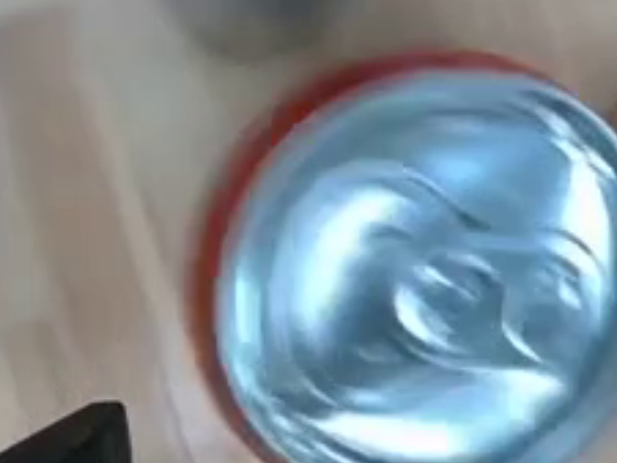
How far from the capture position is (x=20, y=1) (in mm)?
369

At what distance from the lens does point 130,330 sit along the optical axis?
0.375 meters

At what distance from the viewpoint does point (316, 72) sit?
0.227 meters

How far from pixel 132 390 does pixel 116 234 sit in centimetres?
6.6

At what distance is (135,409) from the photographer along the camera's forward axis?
37.6cm

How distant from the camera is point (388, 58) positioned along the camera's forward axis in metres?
0.228

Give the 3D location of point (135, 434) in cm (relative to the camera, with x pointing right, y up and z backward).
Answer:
(-7.2, -8.6, -37.6)

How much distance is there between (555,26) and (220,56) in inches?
3.37

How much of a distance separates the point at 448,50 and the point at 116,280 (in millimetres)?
197

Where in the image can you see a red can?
[429,289]

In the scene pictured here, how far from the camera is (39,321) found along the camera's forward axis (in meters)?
0.373

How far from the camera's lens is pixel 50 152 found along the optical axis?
371 millimetres

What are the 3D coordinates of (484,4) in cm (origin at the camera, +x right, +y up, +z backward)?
(4.5, 5.8, -22.8)

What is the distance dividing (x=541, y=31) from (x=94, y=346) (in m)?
0.230

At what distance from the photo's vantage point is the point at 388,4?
227mm
